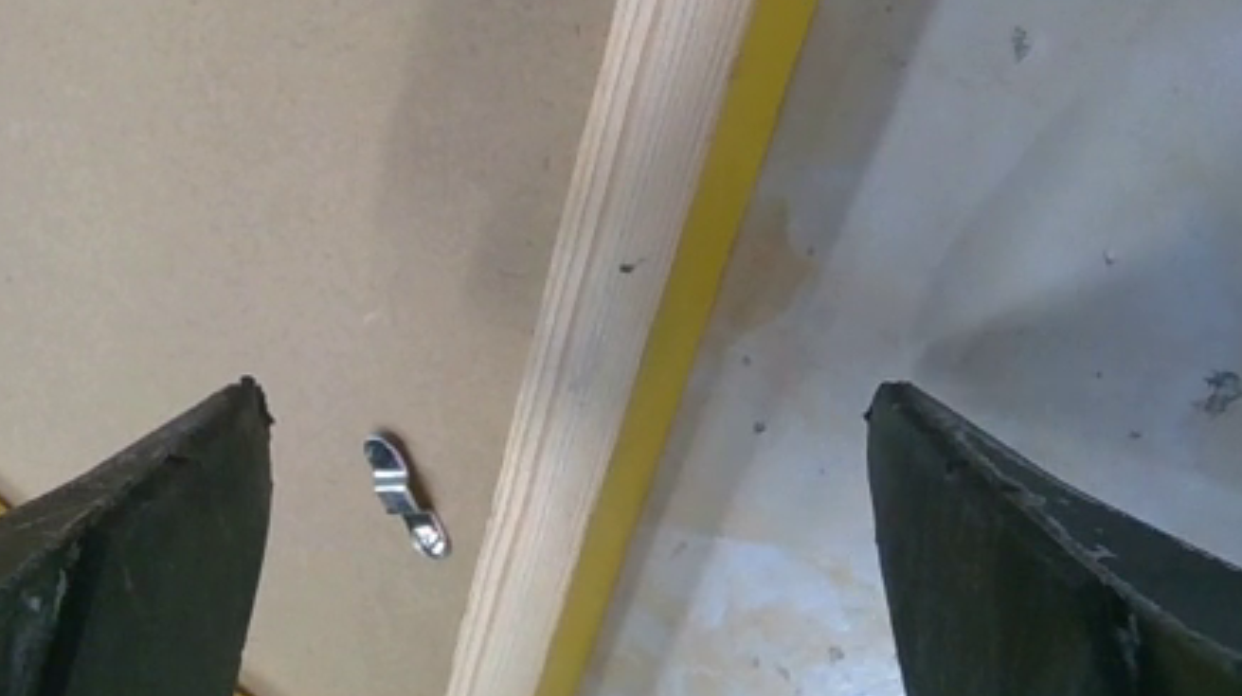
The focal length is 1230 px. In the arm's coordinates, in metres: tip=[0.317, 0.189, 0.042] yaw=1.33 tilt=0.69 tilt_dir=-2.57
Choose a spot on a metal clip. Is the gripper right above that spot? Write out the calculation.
Metal clip: at (387, 467)
Going straight down, the gripper lands at: (628, 360)
Offset right in the image ≈ -0.049 m
Offset up in the image ≈ -0.037 m
Image right, in the arm's axes = (cos(yaw), sin(yaw)) = (cos(1.33), sin(1.33)) = (0.238, 0.971)
Image up, in the arm's axes = (-sin(yaw), cos(yaw)) = (-0.971, 0.238)
Move = offset right · image right + offset up · image up = -0.049 · (0.238, 0.971) + (-0.037) · (-0.971, 0.238) = (0.024, -0.056) m
Goal = tip + move = (0.317, 0.189) + (0.024, -0.056) = (0.341, 0.133) m
Distance to move = √(0.024² + (-0.056)²) = 0.061 m
Lined up (within 0.02 m)? 0.061 ≥ 0.02, so no
